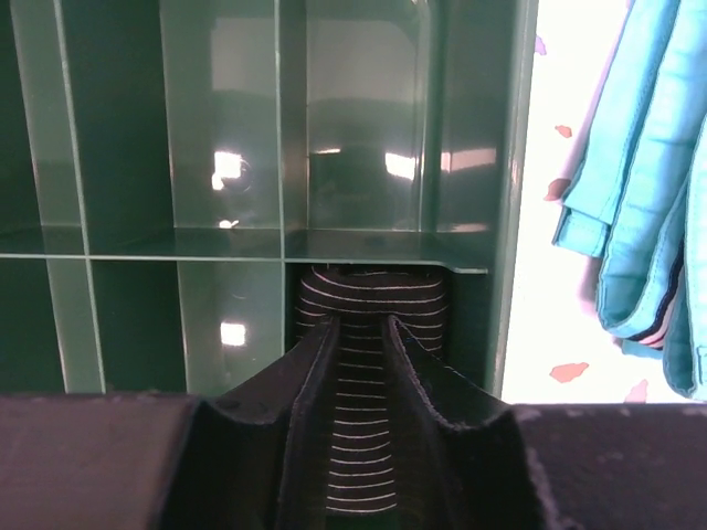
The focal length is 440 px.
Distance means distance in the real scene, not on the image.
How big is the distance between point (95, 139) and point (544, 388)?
0.22 metres

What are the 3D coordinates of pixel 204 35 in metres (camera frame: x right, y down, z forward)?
(-0.065, -0.097, 0.177)

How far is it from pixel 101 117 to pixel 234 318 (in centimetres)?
10.0

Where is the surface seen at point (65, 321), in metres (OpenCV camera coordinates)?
(-0.139, 0.023, 0.201)

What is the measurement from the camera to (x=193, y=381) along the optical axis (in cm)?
20.9

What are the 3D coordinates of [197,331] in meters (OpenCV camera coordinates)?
(-0.078, 0.028, 0.204)

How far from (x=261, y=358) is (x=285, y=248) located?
0.309 ft

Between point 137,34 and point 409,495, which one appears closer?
point 409,495

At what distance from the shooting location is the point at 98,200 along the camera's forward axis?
133 millimetres

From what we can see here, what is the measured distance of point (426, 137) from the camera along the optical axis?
18.6 cm

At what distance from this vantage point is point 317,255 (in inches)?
5.22

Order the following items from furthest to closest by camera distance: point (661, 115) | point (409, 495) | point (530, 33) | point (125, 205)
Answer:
point (661, 115), point (125, 205), point (530, 33), point (409, 495)

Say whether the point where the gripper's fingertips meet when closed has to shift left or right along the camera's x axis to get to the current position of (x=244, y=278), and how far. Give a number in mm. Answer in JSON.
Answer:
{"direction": "left", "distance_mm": 52}

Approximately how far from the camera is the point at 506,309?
119 millimetres

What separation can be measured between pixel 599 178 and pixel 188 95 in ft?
0.58

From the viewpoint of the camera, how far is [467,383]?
88 mm

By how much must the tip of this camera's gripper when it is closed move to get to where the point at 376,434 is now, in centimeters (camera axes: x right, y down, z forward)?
(0.6, 3.8, 0.1)

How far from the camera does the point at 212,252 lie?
5.37 inches

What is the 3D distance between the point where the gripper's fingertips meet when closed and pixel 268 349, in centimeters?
7.5

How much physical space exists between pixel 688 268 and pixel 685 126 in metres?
0.06

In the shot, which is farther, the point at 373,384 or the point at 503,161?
the point at 373,384

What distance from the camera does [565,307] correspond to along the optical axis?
0.680ft

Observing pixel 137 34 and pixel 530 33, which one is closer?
pixel 530 33

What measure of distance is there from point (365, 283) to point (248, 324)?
0.09 metres

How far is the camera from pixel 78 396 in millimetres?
35

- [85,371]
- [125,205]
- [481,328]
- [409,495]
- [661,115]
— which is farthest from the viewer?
[85,371]

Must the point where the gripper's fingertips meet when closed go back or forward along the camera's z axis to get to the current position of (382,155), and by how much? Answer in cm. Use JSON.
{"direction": "forward", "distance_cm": 3.9}
